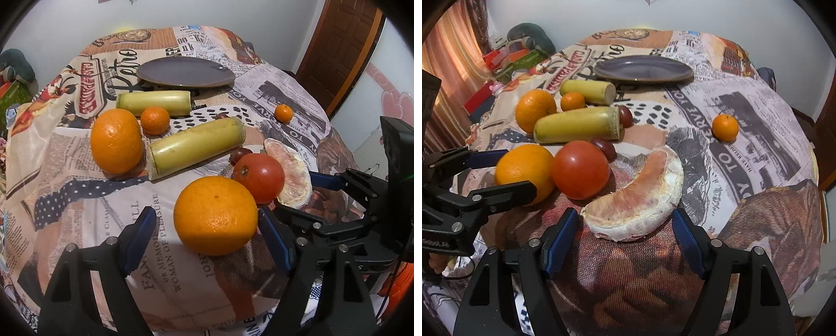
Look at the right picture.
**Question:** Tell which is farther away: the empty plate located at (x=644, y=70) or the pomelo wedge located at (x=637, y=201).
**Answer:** empty plate

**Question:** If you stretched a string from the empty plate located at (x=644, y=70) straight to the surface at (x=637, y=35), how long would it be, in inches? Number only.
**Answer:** 13.2

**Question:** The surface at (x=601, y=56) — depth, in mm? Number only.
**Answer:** 387

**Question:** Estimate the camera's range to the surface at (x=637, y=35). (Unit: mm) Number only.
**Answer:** 436

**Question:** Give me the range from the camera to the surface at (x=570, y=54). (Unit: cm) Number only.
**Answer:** 39.3

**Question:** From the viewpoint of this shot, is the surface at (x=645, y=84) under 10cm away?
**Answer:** no

